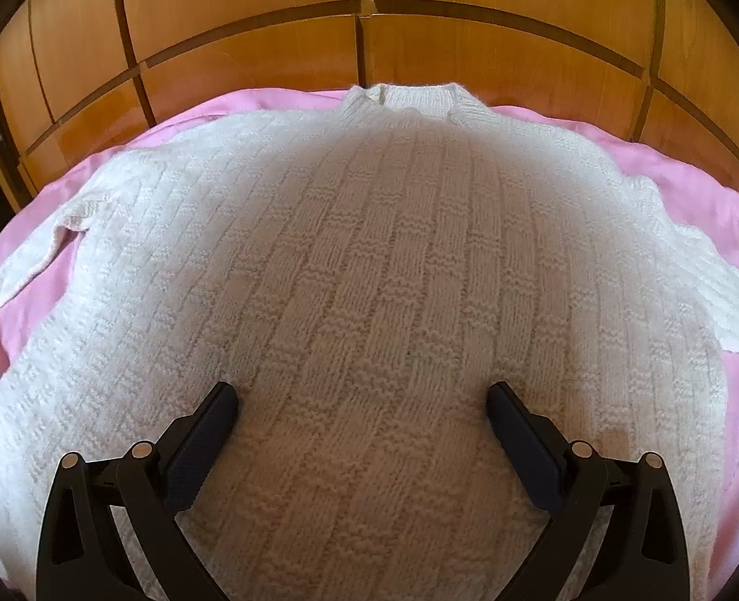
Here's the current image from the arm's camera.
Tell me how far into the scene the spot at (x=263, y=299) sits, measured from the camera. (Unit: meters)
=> Depth: 0.120 meters.
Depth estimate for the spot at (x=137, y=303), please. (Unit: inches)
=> It's about 4.9 inches away.
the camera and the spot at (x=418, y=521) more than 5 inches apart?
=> No.
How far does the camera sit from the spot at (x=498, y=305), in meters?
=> Roughly 0.114 meters from the viewpoint.
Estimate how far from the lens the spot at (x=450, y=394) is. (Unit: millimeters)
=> Looks like 98 millimeters.
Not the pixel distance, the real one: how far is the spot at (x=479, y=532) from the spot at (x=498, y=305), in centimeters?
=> Best guess: 8.4 centimeters.
